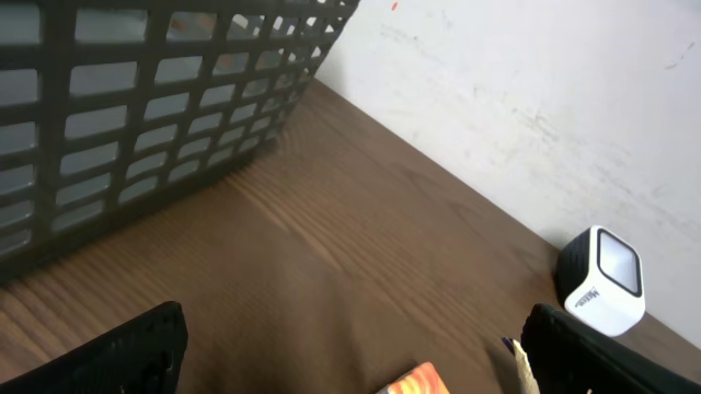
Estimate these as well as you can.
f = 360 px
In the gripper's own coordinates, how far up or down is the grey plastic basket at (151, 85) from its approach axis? Up 4.7 cm.
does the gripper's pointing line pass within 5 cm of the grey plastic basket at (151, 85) No.
